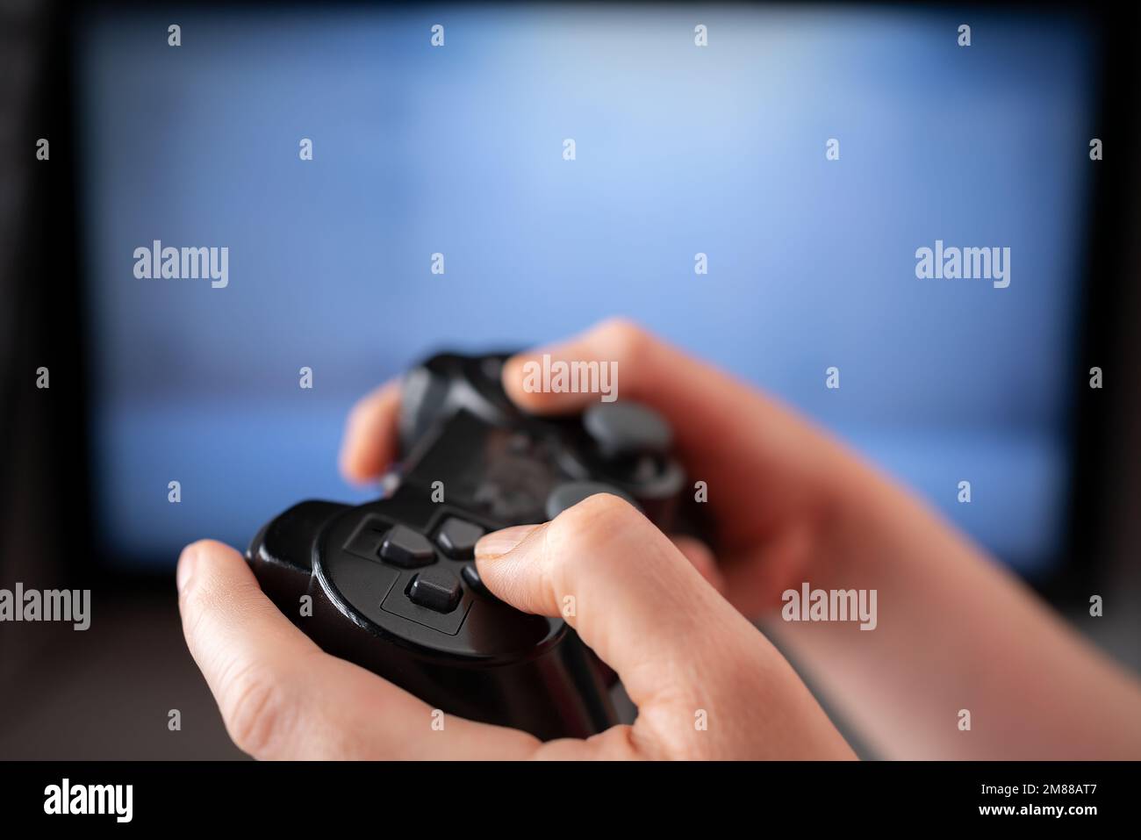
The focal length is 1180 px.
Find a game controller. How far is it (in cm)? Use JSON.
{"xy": [434, 532], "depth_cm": 30.6}
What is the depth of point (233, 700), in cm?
25.6
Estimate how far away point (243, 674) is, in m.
0.257
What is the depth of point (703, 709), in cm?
24.7
